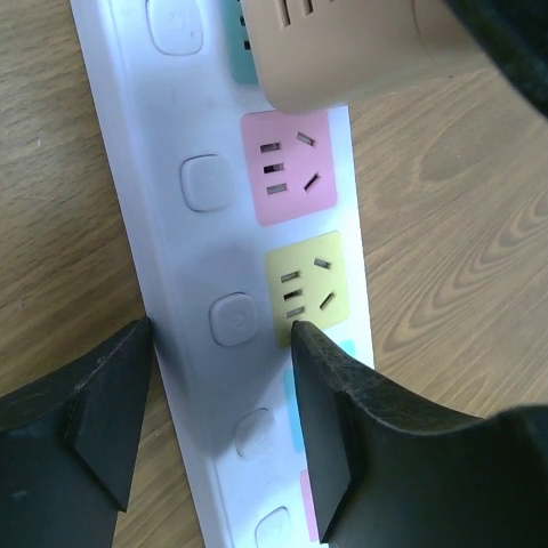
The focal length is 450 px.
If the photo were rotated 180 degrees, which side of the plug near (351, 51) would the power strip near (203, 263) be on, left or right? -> right
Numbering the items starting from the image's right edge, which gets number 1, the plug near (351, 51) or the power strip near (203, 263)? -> the plug
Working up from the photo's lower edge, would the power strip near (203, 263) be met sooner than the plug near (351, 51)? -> yes
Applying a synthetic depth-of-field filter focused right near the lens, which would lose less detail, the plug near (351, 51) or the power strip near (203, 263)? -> the plug
